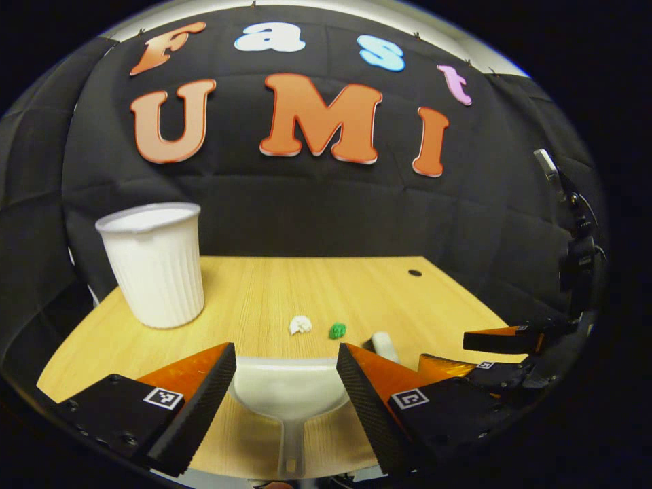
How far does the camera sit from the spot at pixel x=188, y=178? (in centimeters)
44.5 centimeters
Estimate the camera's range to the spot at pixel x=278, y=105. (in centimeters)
43.7 centimeters
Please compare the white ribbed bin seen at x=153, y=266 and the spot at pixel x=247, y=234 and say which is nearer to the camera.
The white ribbed bin seen at x=153, y=266
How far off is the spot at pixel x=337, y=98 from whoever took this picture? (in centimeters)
46.5 centimeters
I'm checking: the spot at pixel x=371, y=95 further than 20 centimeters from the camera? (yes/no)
Yes
